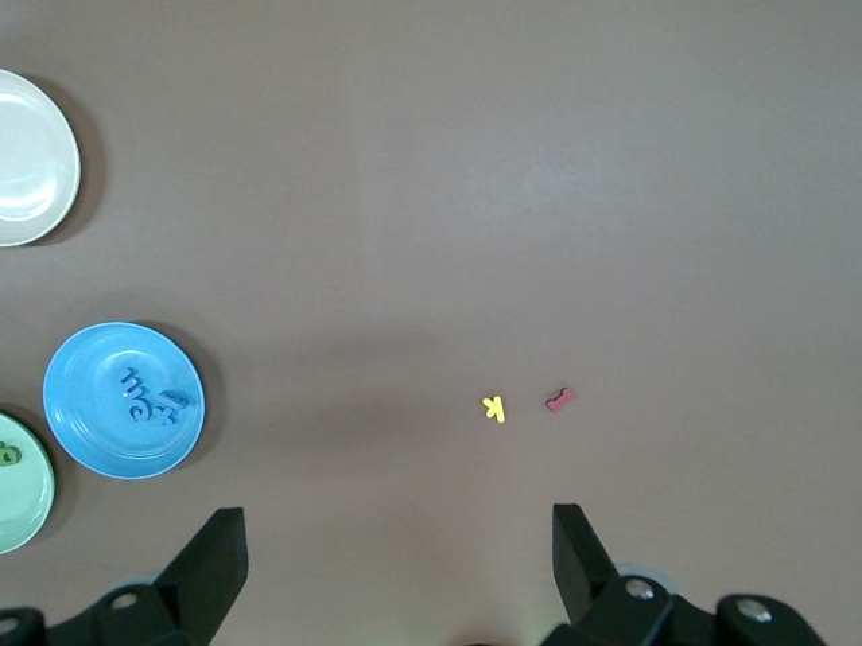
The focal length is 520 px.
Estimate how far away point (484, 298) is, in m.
0.629
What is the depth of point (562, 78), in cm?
59.2
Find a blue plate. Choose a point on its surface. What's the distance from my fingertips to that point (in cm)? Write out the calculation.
Where the fingertips would meet: pixel (399, 514), depth: about 16.4 cm
Blue plate: pixel (124, 390), depth: about 64.6 cm
Forward = object depth - fingertip depth = 64.6 - 16.4 = 48.2 cm
Right of the fingertips: about -37.6 cm
Down from the fingertips: about 2.2 cm
Total distance = sqrt(forward^2 + right^2 + down^2) = sqrt(48.2^2 + (-37.6)^2 + 2.2^2) = 61.2 cm
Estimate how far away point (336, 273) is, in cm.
62.9
